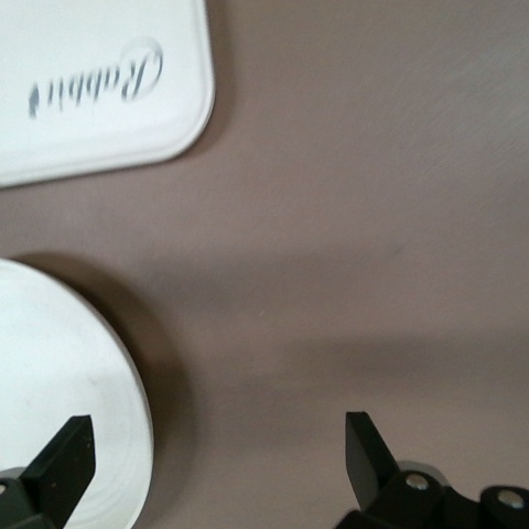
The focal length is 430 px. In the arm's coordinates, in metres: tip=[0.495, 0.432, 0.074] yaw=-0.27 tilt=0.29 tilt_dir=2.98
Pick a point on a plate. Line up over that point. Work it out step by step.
Plate: pixel (4, 355)
Spot straight below the gripper: (265, 356)
Error right in the picture ~ -0.170 m
Error up in the picture ~ -0.012 m
Picture right, in the arm's axes = (cos(yaw), sin(yaw)) = (cos(-0.27), sin(-0.27)) = (0.964, -0.267)
Picture up, in the arm's axes = (-sin(yaw), cos(yaw)) = (0.267, 0.964)
Move = error right * picture right + error up * picture up = -0.170 * (0.964, -0.267) + (-0.012) * (0.267, 0.964) = (-0.167, 0.034) m
New position = tip + move = (0.495, 0.432) + (-0.167, 0.034) = (0.328, 0.466) m
Distance to move = sqrt((-0.167)**2 + 0.034**2) = 0.170 m
Lined up already (within 0.02 m)? 0.170 >= 0.02, so no
